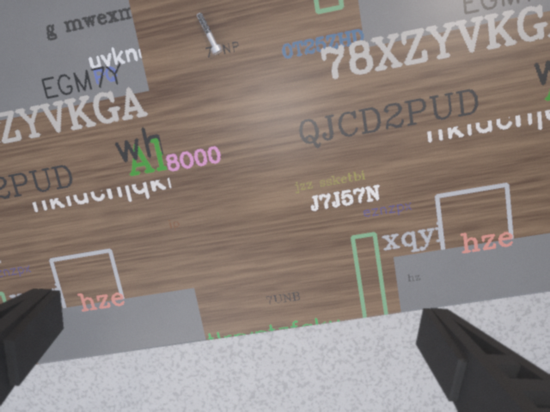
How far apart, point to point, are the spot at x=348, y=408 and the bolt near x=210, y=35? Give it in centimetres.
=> Around 114 centimetres.
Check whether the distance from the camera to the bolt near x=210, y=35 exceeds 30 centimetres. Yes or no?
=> No
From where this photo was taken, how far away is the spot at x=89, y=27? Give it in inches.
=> Somewhere near 8 inches.
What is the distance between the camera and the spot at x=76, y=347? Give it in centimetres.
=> Maybe 24 centimetres.
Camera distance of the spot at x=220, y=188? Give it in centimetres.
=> About 21 centimetres from the camera.
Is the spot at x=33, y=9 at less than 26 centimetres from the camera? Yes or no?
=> Yes
